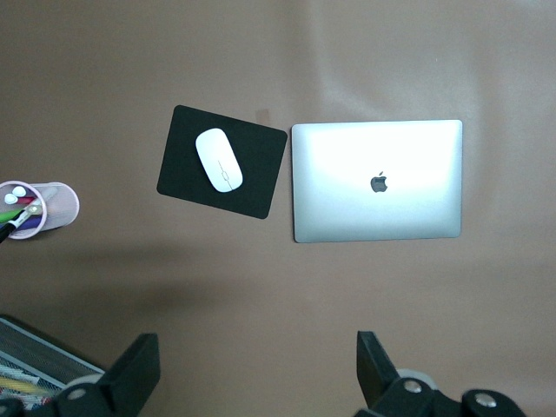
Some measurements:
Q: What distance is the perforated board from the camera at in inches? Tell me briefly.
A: There isn't a perforated board in this view.
Q: Give me the range from the camera to the surface at 161,15. (in inches) Use a full sentence.
A: Seen from the camera, the surface at 161,15 lies at a depth of 22.8 inches.
